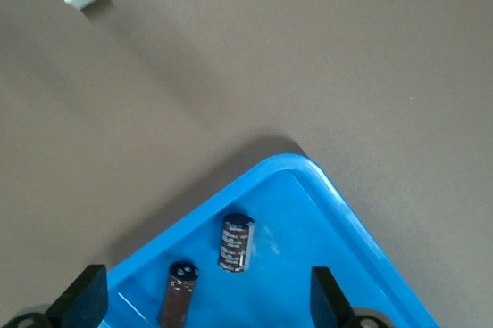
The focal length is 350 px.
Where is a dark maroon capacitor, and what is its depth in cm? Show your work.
Position in the image: (183, 273)
Opposite edges: (165, 293), (190, 298)
Size in pixels = √((190 − 165)² + (298 − 293)²) = 25 px
Real size ≈ 2.3 cm
Distance = focal length × real size / size in pixels = 350 × 2.3 / 25 = 32.2 cm
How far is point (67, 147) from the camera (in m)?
0.31
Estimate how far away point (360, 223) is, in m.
0.30
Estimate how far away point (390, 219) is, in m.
0.33
